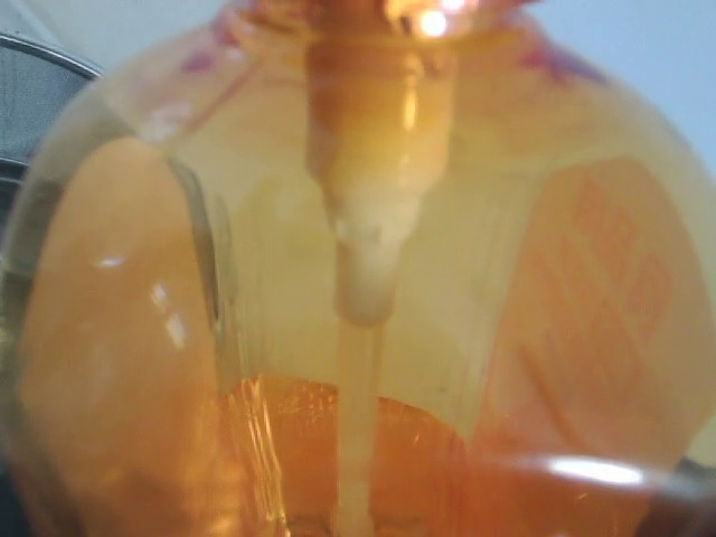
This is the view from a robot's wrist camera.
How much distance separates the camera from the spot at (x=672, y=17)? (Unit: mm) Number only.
334
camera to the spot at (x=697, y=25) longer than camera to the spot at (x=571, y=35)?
no
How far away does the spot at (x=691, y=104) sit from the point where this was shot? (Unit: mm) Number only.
343
